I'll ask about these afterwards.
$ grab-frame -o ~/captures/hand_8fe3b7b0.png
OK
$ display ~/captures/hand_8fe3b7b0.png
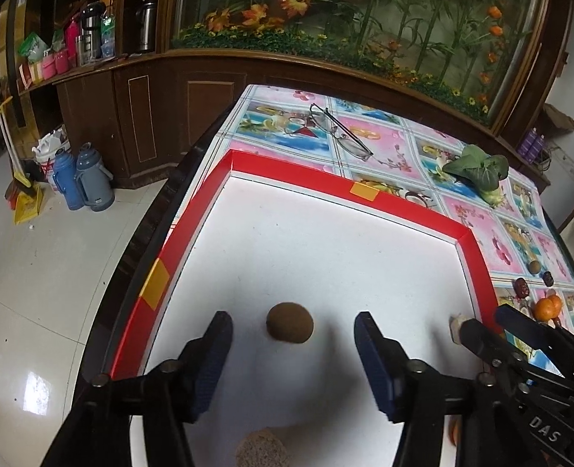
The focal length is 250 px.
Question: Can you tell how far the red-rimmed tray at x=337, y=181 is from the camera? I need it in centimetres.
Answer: About 20.8 centimetres

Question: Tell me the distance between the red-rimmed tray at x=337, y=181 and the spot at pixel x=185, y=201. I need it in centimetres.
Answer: About 12.7 centimetres

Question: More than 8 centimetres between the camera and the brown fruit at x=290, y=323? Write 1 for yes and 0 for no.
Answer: 1

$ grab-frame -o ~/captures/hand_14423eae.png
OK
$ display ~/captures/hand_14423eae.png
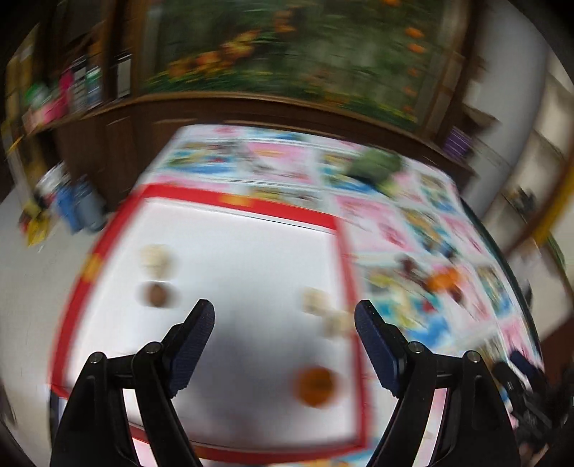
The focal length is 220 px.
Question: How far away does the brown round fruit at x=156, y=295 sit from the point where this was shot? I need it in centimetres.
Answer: About 15.0 centimetres

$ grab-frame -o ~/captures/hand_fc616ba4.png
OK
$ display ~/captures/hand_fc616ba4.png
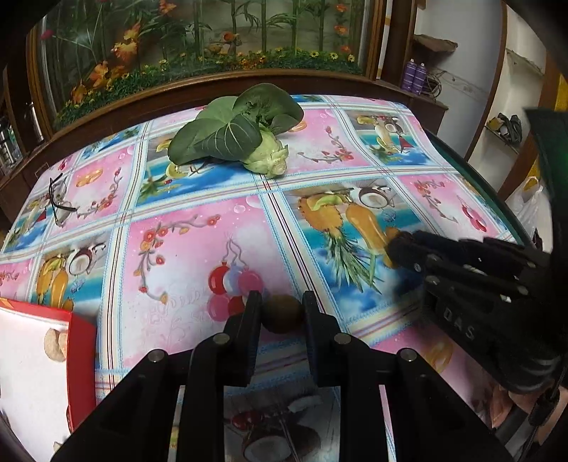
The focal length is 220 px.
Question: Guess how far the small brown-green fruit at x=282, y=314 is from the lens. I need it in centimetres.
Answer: About 10.3 centimetres

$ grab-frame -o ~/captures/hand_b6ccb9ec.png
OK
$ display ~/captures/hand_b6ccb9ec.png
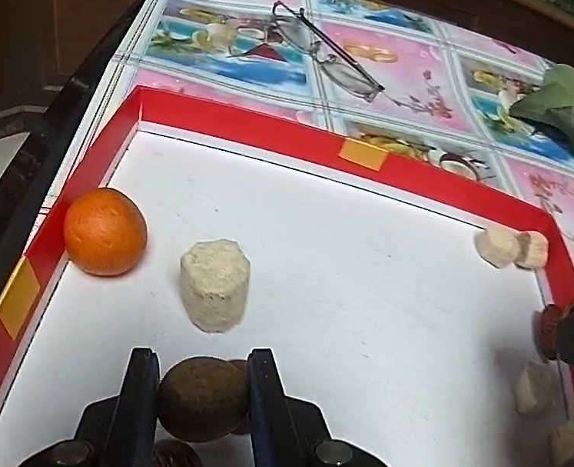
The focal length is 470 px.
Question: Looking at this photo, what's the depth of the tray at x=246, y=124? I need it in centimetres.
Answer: About 23.2 centimetres

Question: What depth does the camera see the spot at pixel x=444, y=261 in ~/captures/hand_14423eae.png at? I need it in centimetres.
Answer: About 29.5 centimetres

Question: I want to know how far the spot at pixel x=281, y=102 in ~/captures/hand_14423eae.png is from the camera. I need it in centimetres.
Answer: About 93.5 centimetres

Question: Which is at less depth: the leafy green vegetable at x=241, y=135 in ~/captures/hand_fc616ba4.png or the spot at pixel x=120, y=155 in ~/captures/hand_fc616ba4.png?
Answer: The leafy green vegetable at x=241, y=135 in ~/captures/hand_fc616ba4.png

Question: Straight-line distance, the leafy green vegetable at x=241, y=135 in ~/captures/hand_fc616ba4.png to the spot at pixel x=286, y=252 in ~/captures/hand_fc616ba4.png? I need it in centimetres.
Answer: About 10.7 centimetres

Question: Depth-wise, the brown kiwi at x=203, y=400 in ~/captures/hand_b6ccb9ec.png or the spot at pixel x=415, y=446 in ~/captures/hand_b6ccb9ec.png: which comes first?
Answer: The brown kiwi at x=203, y=400 in ~/captures/hand_b6ccb9ec.png

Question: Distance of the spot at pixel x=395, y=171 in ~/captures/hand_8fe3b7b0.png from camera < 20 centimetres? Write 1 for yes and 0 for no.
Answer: 0

